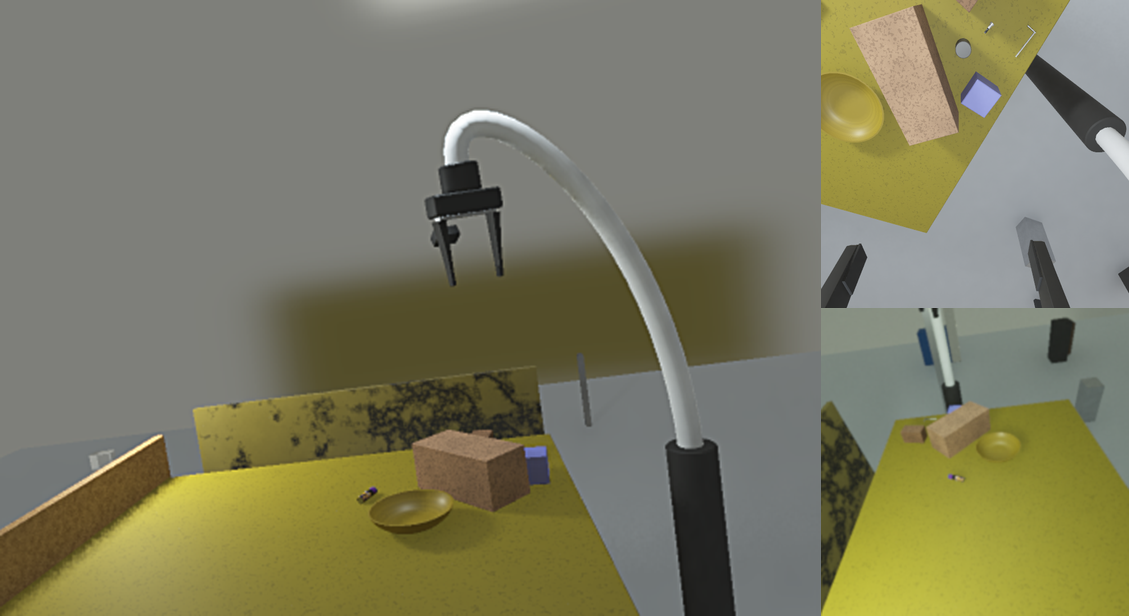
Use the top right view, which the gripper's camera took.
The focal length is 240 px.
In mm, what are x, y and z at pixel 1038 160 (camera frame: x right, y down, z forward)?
(445, 46, 1656)

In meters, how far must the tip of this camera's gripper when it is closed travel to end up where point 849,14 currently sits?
0.43

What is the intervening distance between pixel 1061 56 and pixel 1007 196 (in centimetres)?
104.9

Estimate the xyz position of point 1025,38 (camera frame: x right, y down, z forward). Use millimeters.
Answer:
(92, -207, 424)

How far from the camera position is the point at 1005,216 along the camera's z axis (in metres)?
1.96

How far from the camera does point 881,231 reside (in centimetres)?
199.1

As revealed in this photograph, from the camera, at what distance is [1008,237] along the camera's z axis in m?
2.12

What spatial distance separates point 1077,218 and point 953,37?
199.2 cm

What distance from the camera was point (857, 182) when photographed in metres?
0.59

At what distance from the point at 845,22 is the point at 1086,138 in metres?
0.52

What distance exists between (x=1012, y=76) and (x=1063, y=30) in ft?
3.14

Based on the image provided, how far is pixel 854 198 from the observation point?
0.62 m

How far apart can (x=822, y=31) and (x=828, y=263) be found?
246.2 cm

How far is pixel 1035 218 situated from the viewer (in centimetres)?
199.7

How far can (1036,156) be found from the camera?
1636 millimetres

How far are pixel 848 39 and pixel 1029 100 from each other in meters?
1.14

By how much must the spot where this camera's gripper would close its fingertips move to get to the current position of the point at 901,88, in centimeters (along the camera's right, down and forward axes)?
(-10.0, -15.7, 23.9)

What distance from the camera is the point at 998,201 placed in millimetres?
1857

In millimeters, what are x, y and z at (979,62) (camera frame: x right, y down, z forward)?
(9, -172, 442)

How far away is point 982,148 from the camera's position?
5.170 feet
